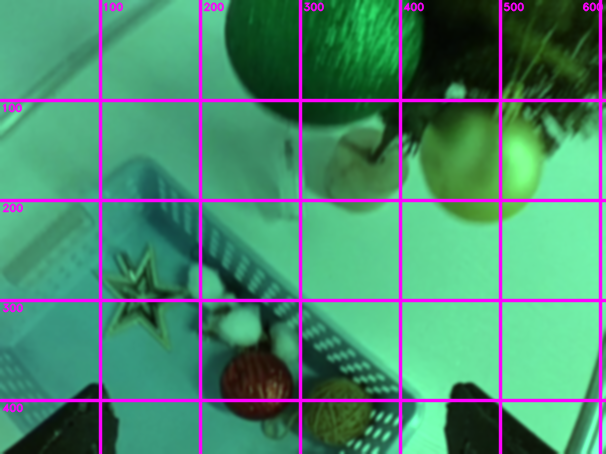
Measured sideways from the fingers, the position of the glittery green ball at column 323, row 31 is 0.5 inches to the right.
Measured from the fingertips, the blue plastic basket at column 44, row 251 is 10.1 inches away.
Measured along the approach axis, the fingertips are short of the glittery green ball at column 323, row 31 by 3.2 inches.
